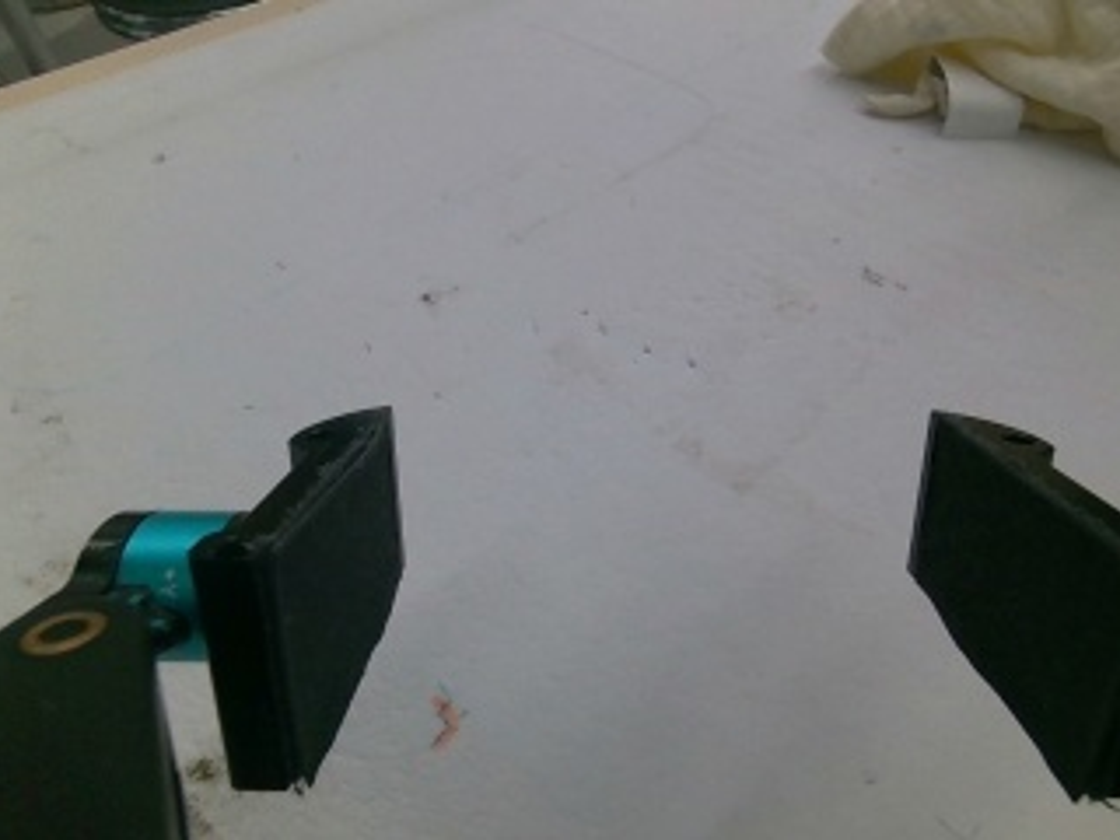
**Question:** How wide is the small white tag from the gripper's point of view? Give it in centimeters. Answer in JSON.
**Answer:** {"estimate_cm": 3.0}

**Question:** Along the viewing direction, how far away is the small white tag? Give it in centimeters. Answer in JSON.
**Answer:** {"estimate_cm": 30.5}

